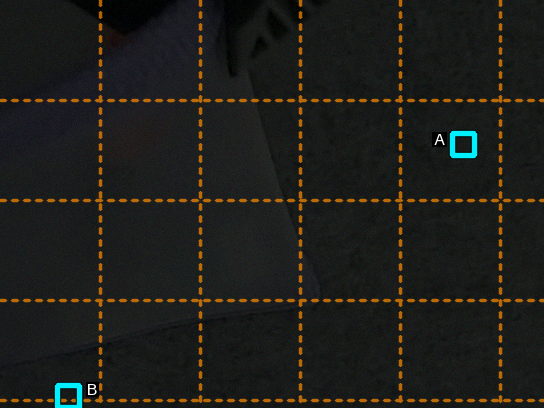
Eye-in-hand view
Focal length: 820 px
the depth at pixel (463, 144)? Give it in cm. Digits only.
30.6
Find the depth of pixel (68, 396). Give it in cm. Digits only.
31.0
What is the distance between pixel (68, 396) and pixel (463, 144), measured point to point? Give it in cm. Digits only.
17.4
